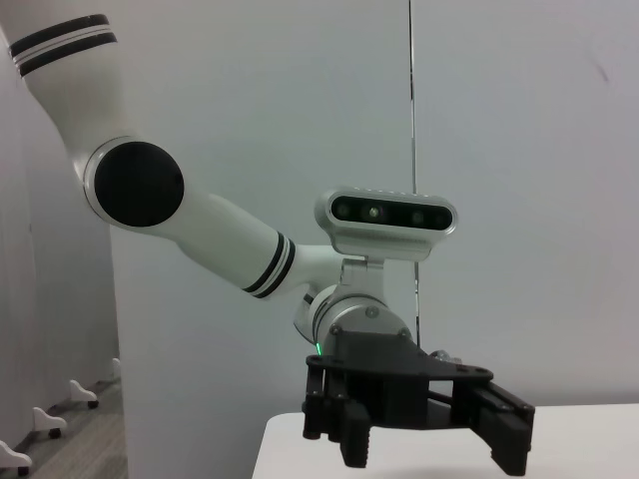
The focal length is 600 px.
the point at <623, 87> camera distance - 31 inches
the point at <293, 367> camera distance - 33 inches
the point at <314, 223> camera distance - 32 inches
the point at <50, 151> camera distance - 107 inches
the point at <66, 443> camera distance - 102 inches
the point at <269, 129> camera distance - 32 inches
